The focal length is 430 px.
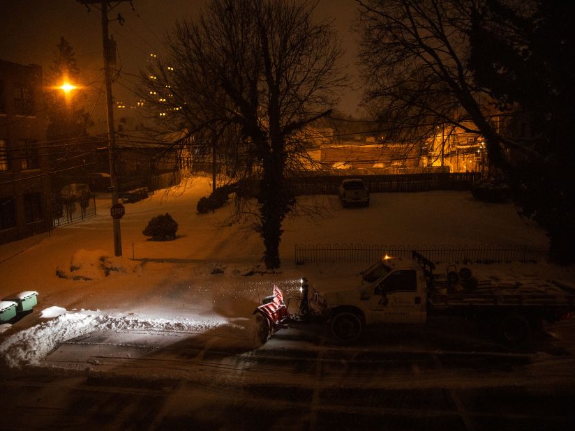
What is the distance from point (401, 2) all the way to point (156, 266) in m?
13.6

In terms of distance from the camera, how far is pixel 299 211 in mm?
26420

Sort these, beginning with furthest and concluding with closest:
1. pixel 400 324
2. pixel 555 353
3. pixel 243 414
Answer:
pixel 400 324 → pixel 555 353 → pixel 243 414

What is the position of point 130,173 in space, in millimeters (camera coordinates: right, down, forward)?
(-20513, -5498, 55684)

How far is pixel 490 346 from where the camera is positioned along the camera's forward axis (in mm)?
9870

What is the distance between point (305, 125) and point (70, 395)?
11.7 metres

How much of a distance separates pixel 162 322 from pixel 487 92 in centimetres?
1336

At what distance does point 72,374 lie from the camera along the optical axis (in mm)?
8735

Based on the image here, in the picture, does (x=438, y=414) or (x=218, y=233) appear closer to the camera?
(x=438, y=414)

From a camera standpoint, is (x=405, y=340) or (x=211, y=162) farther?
(x=211, y=162)

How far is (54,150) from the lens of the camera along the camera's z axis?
142 feet

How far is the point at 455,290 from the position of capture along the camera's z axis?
32.7ft

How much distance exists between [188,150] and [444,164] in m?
36.7

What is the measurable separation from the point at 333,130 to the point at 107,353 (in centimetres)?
1245

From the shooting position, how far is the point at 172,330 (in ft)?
36.3

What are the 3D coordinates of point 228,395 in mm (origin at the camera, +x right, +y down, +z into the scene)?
(-1091, 3328, 7934)

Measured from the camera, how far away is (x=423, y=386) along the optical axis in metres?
8.24

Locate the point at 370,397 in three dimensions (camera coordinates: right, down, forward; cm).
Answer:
(151, 331, 788)

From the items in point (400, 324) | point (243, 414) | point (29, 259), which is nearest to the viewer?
point (243, 414)

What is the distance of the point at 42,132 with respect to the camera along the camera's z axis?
2699cm

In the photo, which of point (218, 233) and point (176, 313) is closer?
point (176, 313)

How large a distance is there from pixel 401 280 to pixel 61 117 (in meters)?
51.3

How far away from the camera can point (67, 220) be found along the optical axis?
30783mm
